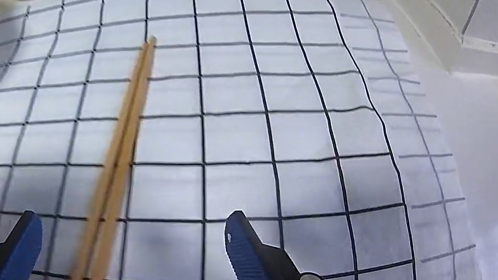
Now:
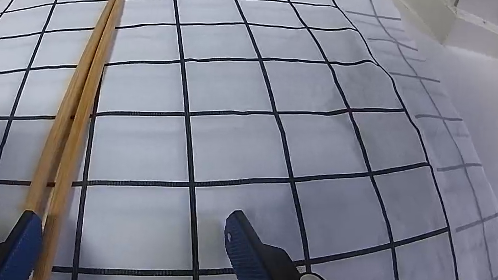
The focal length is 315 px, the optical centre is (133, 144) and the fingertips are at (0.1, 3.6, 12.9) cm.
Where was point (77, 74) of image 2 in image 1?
[118, 127]
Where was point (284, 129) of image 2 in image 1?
[279, 177]
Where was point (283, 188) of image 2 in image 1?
[272, 225]
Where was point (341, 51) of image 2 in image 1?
[340, 98]
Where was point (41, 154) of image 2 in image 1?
[94, 196]
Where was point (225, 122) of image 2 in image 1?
[233, 171]
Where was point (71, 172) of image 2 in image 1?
[116, 211]
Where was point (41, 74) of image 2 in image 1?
[88, 125]
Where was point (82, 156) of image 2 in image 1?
[124, 198]
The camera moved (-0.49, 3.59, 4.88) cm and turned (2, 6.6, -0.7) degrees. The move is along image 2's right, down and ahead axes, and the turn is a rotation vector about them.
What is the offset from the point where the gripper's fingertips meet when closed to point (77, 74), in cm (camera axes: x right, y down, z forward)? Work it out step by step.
In image 1: (118, 127)
Lens distortion: small
Without the rotation = (118, 127) rotated by (-2, -6.6, 0.7) degrees = (81, 137)
Disparity in y = 137 - 74 = 63 px
Pixels from centre = 137 - 144 = -7 px
Depth = (focal length × move down - pixels from centre × move ahead) / disparity = (315 × 3.59 - (-7) × 4.88) / 63 = (1130.85 - (-34.16)) / 63 = 1165.01 / 63 = 18.5 cm
Right of the camera ≈ -3.4 cm
Down from the camera ≈ -4.2 cm
From the fingertips = (right, down, depth) - fingertips = (-3.4, -4.2, 18.5) - (0.1, 3.6, 12.9) = (-3.5, -7.8, 5.6) cm
Between the fingers? no
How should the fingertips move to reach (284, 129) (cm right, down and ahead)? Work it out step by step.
In image 1: (279, 177)
Lens distortion: too large to triangulate
Estimated depth ≈ 14.6 cm
Right of the camera ≈ 7.6 cm
Down from the camera ≈ -0.8 cm
From the fingertips = (right, down, depth) - fingertips = (7.6, -0.8, 14.6) - (0.1, 3.6, 12.9) = (7.5, -4.4, 1.7) cm
Between the fingers? no
